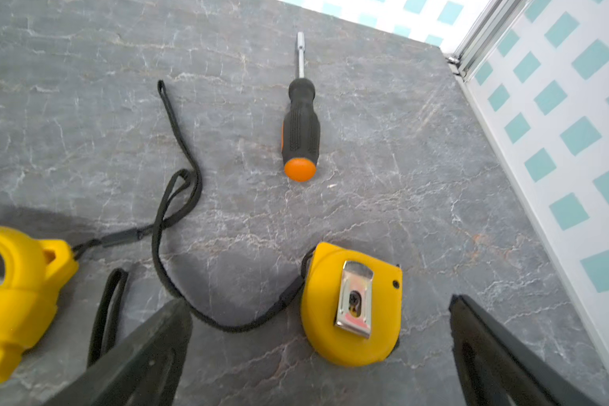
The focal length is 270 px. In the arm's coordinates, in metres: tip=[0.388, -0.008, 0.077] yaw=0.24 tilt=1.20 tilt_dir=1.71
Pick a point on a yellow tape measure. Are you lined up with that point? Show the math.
Yellow tape measure: at (382, 308)
Where the gripper would land if lowered vertically: (288, 351)
Offset right in the image ≈ 0.047 m
Offset up in the image ≈ 0.017 m
Image right, in the arm's axes = (cos(yaw), sin(yaw)) = (cos(0.24), sin(0.24)) = (0.971, 0.238)
Image up, in the arm's axes = (-sin(yaw), cos(yaw)) = (-0.238, 0.971)
Move = offset right × image right + offset up × image up = 0.047 × (0.971, 0.238) + 0.017 × (-0.238, 0.971) = (0.042, 0.028) m
New position = tip + move = (0.388, -0.008) + (0.042, 0.028) = (0.430, 0.020) m
Length of the move = √(0.042² + 0.028²) = 0.050 m
Lined up (within 0.02 m)? 0.050 ≥ 0.02, so no
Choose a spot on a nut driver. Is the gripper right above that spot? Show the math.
Nut driver: at (300, 131)
Where the gripper would land if lowered vertically: (288, 351)
Offset right in the image ≈ -0.007 m, after correcting for the viewing angle (in raw pixels, the point is right of the landing spot)
Offset up in the image ≈ 0.120 m
Image right, in the arm's axes = (cos(yaw), sin(yaw)) = (cos(0.24), sin(0.24)) = (0.971, 0.238)
Image up, in the arm's axes = (-sin(yaw), cos(yaw)) = (-0.238, 0.971)
Move = offset right × image right + offset up × image up = -0.007 × (0.971, 0.238) + 0.120 × (-0.238, 0.971) = (-0.035, 0.115) m
New position = tip + move = (0.388, -0.008) + (-0.035, 0.115) = (0.353, 0.107) m
Length of the move = √((-0.035)² + 0.115²) = 0.120 m
Lined up (within 0.02 m)? 0.120 ≥ 0.02, so no
